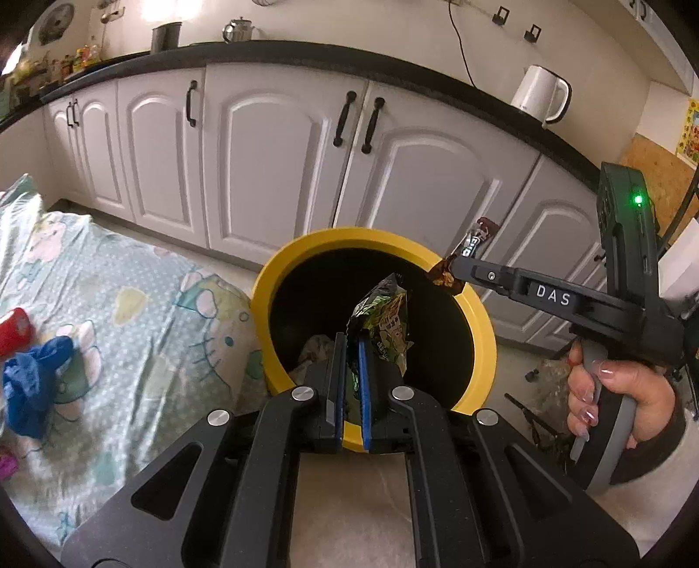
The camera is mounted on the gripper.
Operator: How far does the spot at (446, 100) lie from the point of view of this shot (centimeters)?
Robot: 41.9 cm.
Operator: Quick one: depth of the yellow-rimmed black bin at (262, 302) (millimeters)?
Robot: 249 mm.
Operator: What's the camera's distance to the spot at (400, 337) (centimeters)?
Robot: 15.3 cm.
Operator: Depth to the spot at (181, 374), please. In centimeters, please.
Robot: 13.5 cm.
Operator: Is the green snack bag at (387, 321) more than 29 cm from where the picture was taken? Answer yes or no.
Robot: No.
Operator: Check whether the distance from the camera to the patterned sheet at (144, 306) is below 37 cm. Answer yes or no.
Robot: Yes.
